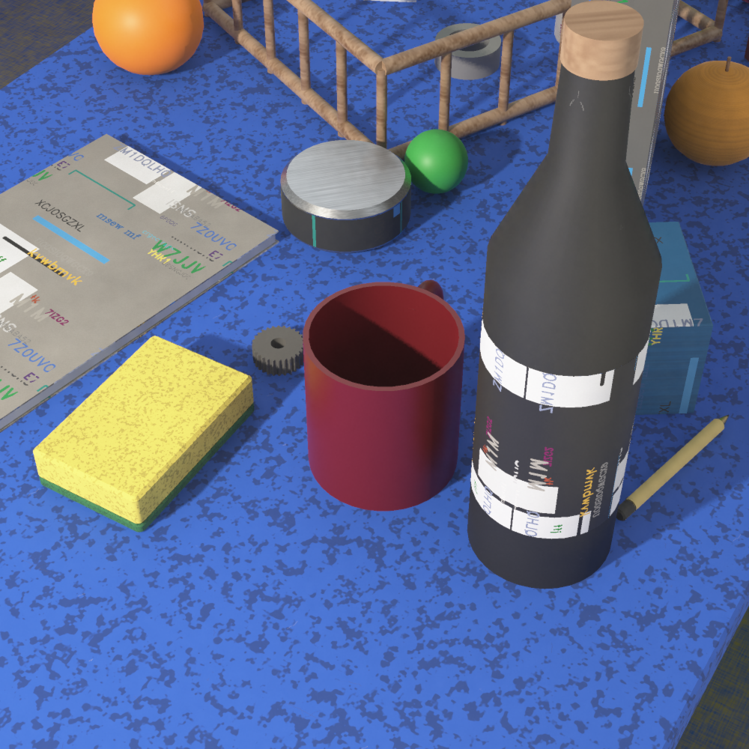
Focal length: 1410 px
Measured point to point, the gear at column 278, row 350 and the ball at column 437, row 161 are 0.187 m apart.
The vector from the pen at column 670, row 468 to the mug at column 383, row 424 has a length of 0.169 m.
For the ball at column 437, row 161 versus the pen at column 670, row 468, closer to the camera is the pen.
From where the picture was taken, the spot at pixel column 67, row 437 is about 0.755 m away.
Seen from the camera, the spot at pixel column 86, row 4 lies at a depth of 2.755 m.
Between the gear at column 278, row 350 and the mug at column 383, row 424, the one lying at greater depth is the gear.
